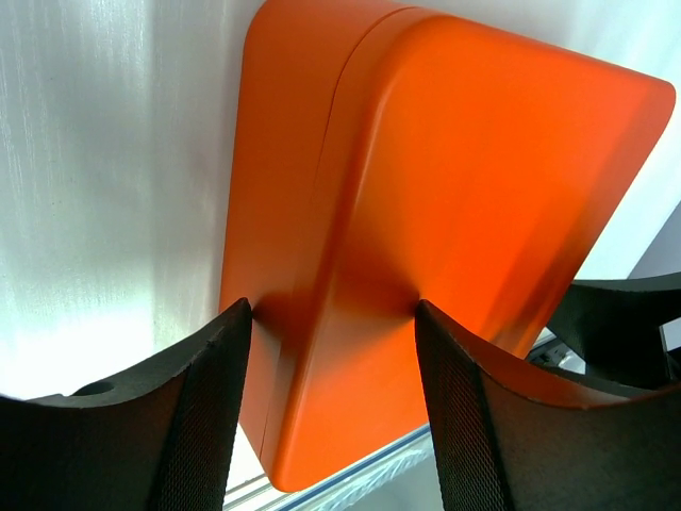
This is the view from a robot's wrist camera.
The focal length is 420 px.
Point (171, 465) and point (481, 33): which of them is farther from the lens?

point (481, 33)

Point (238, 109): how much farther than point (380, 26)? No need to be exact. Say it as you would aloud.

four centimetres

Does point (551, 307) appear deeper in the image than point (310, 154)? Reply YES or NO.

YES

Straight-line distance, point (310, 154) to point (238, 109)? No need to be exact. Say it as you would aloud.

four centimetres

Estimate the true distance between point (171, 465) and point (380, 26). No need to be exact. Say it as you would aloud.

ten centimetres

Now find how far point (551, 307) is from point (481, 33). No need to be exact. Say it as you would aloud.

seventeen centimetres

